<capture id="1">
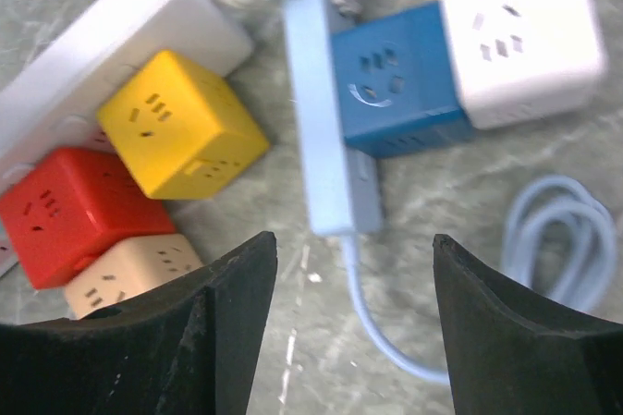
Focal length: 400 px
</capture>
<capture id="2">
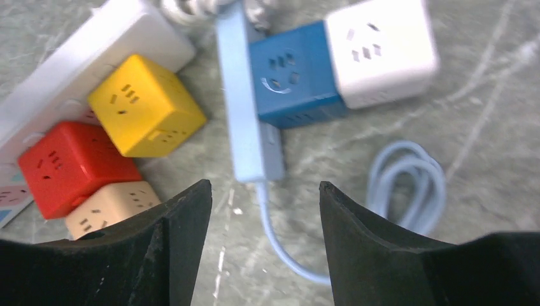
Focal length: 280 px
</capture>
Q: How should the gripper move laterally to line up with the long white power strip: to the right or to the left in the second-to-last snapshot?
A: left
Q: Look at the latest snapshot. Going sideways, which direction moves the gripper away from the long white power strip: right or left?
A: right
